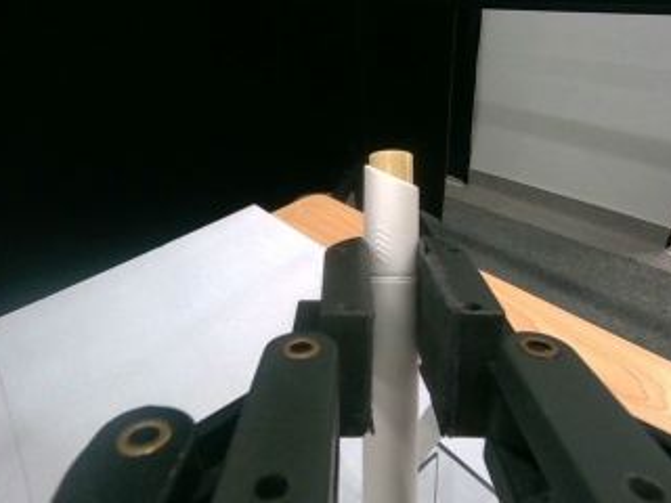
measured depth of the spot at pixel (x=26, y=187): 756 mm
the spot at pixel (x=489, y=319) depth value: 74 mm
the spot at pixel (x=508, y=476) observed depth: 68 mm
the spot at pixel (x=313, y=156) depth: 1274 mm
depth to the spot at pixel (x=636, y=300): 1270 mm
